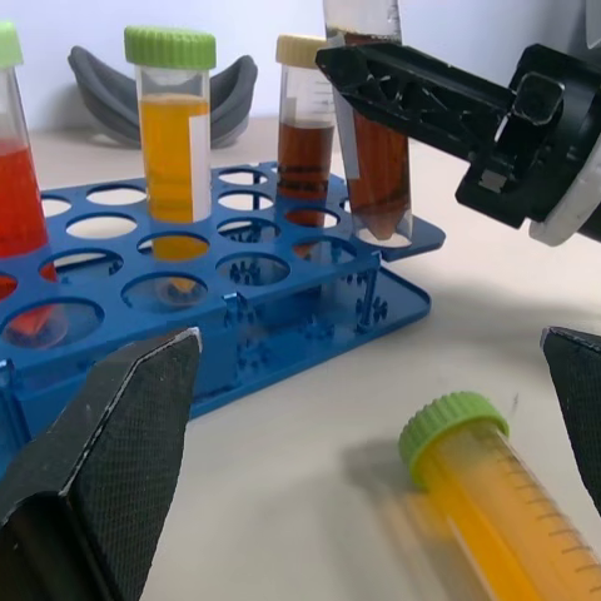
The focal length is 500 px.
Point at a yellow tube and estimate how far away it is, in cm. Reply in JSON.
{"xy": [525, 551], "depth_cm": 12.5}
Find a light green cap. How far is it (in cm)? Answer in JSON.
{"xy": [153, 46], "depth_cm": 18.8}
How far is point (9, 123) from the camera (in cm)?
17.2
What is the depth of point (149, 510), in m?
0.073
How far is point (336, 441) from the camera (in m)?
0.183
